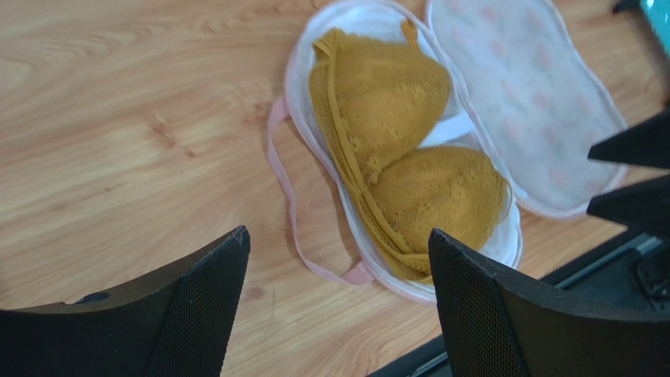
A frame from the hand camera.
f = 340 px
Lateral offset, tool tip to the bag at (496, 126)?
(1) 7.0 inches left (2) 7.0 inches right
2
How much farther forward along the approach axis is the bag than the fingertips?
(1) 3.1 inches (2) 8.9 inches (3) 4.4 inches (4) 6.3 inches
2
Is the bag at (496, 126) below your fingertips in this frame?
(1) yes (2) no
2
